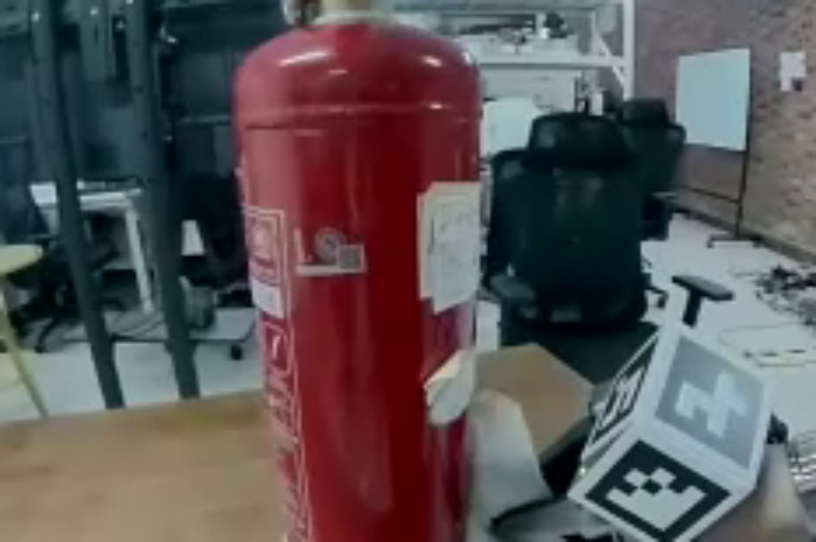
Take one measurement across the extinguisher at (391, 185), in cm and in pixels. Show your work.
Actual size ≈ 11.8 cm
Endpoints: (236, 185), (481, 185)
Apparent size = 481 - 236 = 245 px
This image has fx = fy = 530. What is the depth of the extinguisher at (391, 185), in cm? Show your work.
Depth = focal length · actual size / apparent size = 530 · 11.8 / 245 = 25.5 cm
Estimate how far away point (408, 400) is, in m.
0.26
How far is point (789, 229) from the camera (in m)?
3.39
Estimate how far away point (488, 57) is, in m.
3.19
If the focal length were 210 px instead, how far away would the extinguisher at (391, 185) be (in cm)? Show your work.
Depth = focal length · actual size / apparent size = 210 · 11.8 / 245 = 10.1 cm
